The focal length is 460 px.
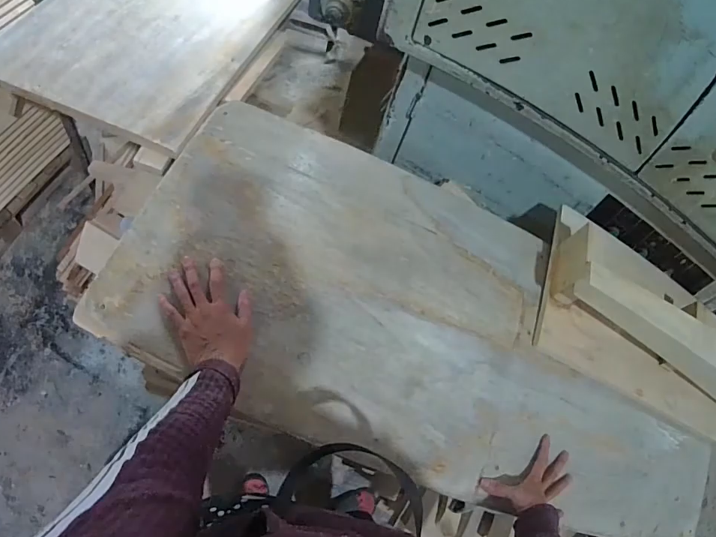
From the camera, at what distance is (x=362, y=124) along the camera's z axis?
1482 mm

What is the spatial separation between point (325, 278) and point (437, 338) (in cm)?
19.1

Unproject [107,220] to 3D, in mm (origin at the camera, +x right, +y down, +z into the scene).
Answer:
(-509, -95, 845)

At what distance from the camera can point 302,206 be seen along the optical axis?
71.9 cm

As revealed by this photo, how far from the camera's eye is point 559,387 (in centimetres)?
70.0

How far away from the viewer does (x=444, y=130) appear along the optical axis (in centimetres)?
89.8

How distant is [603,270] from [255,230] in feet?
1.783

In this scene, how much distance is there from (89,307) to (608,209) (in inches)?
37.73

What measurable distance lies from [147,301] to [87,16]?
0.680m

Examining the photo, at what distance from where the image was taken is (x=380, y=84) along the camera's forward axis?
133.2 cm

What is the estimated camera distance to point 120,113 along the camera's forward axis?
0.674 metres

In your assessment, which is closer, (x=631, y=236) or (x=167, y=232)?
(x=167, y=232)

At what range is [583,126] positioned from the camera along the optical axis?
69.1 cm

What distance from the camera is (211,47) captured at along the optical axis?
80.7 cm

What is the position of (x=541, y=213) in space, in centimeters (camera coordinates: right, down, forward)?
(39.4, -10.6, 92.4)

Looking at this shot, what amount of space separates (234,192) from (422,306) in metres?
0.341

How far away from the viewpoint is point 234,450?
50.18 inches

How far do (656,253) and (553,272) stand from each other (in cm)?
39.2

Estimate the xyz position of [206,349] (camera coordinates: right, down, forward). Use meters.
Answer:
(-0.189, 0.106, 0.561)
